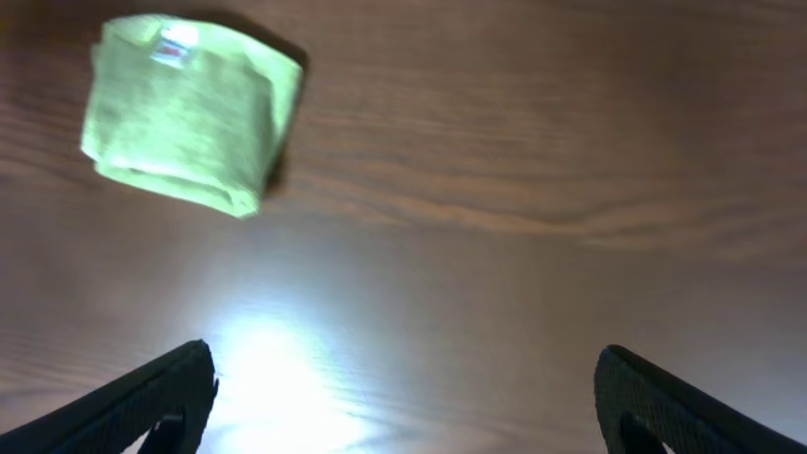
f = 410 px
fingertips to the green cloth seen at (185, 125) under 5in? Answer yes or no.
no
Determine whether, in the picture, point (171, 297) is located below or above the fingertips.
above
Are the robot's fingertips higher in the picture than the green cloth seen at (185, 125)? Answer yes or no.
no
